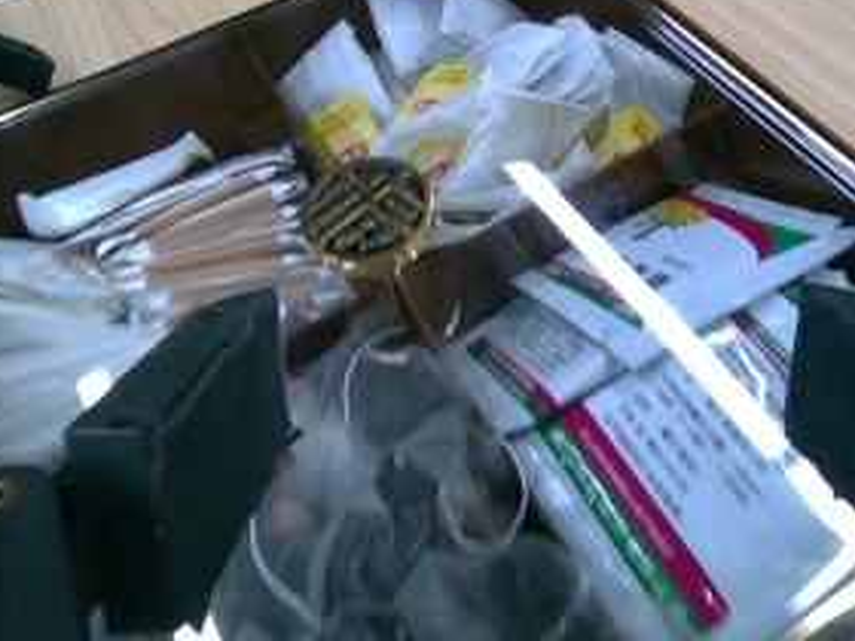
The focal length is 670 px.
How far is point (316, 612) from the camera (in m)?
0.139
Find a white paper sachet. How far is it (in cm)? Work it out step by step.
Location: (59, 212)
Edges: (26, 220), (213, 153)
Apparent span = sqrt((213 - 26)^2 + (220 - 153)^2) = 199 px
True span ≈ 6.5 cm
Depth = focal length * true span / apparent span = 670 * 6.5 / 199 = 21.9 cm
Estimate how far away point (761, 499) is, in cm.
14.9
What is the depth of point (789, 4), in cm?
31.4
